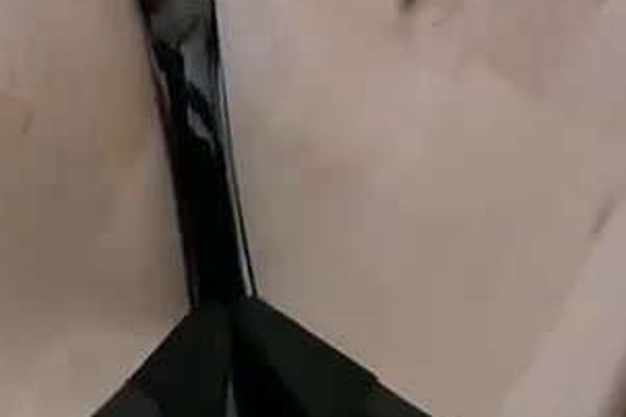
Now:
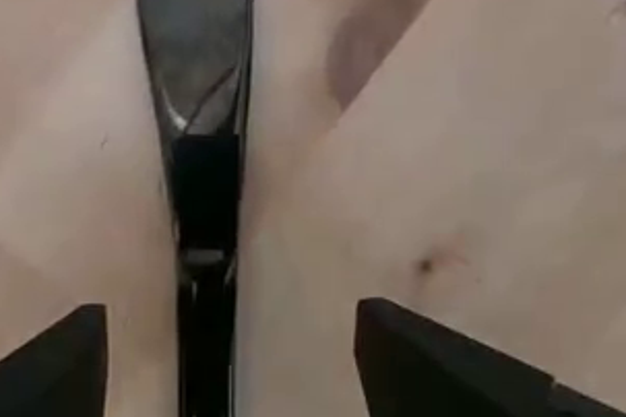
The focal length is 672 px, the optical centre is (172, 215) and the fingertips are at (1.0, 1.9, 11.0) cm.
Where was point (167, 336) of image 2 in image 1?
[148, 123]
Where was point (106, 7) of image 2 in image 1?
out of view
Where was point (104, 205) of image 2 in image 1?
out of view
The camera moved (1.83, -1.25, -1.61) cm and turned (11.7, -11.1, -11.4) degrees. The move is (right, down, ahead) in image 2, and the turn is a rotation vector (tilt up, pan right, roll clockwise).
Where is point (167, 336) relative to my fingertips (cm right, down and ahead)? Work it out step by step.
In image 1: (148, 123)
Lens distortion: small
Corrected for the turn = (148, 123) rotated by (-11.7, 11.1, 11.4) degrees = (284, 270)
Disparity in x = 284 − 167 = 117 px
Pixels from centre = 284 − 172 = 112 px
Depth = (focal length × move right − pixels from centre × move ahead) ÷ disparity = (672 × 1.83 − 112 × (-1.61)) ÷ 117 = (1229.76 − (-180.32)) ÷ 117 = 1410.08 ÷ 117 = 12.1 cm
Right of the camera = (x − centre x) × depth ÷ focal length = (167 − 172) × 12.1 ÷ 672 = -0.1 cm
Down from the camera = (y − centre y) × depth ÷ focal length = (336 − 215) × 12.1 ÷ 672 = 2.2 cm
Offset = (right, down, depth) − fingertips = (-0.1, 2.2, 12.1) − (1.0, 1.9, 11.0) = (-1.1, 0.3, 1.1) cm
Is that point where the fingertips would close? maybe
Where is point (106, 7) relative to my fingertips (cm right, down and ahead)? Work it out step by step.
In image 1: out of view, so can't triangulate
Depth by eye ≈ 12.1 cm
Right of the camera = (x − centre x) × depth ÷ focal length = (106 − 172) × 12.1 ÷ 672 = -1.2 cm
Down from the camera = (y − centre y) × depth ÷ focal length = (7 − 215) × 12.1 ÷ 672 = -3.7 cm
Offset = (right, down, depth) − fingertips = (-1.2, -3.7, 12.1) − (1.0, 1.9, 11.0) = (-2.2, -5.6, 1.1) cm
Is that point where the fingertips would close? no
